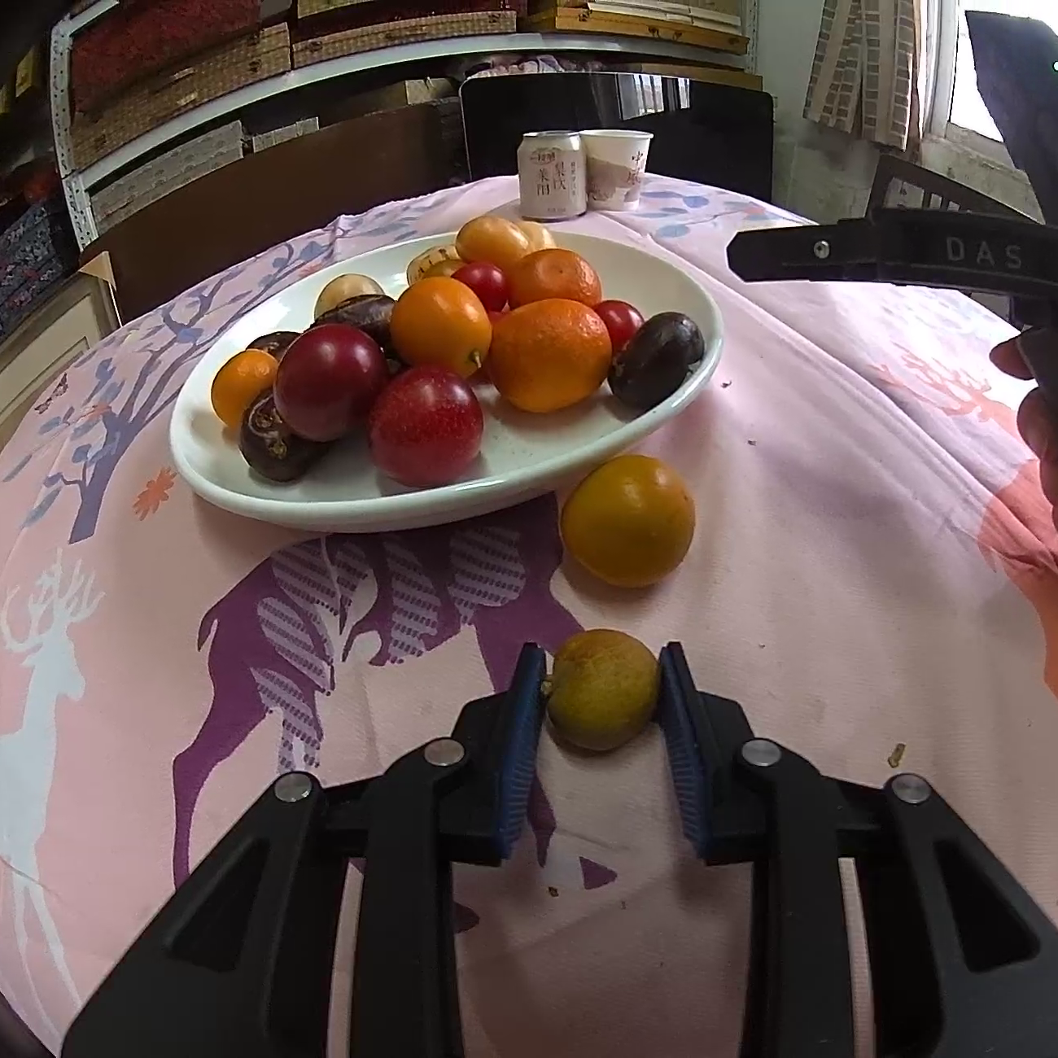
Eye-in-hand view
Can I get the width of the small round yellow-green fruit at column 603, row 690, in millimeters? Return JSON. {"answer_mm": 26}
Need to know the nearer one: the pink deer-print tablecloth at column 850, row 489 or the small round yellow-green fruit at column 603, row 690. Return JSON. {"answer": "small round yellow-green fruit"}
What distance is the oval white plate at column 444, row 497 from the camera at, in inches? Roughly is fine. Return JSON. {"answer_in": 5}
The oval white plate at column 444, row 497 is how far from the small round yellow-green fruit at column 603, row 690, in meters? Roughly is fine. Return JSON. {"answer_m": 0.06}
